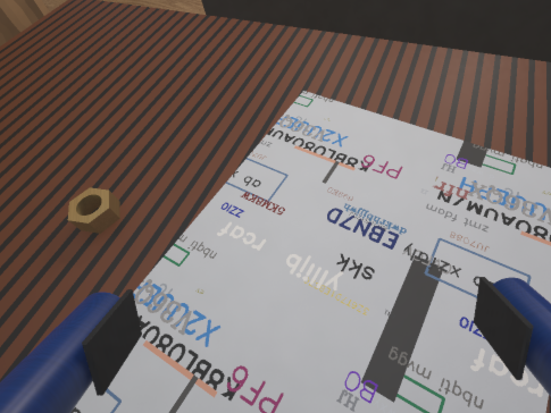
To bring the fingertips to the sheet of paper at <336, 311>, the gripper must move 1.7 centimetres to the right, 5.3 centimetres down and 6.8 centimetres forward.
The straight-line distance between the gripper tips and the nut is 19.6 centimetres.
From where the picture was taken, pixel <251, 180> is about 23.6 centimetres away.
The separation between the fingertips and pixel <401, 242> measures 11.6 centimetres.
